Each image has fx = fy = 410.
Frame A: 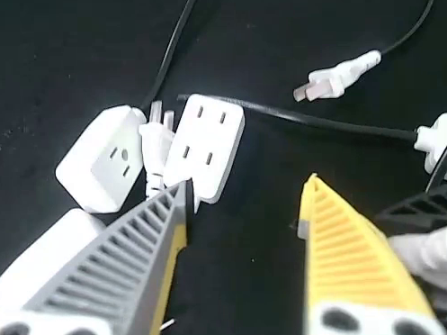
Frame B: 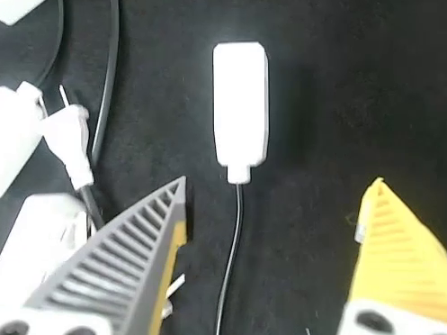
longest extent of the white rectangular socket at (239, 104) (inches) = 2.3
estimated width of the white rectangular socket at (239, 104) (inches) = 0.9
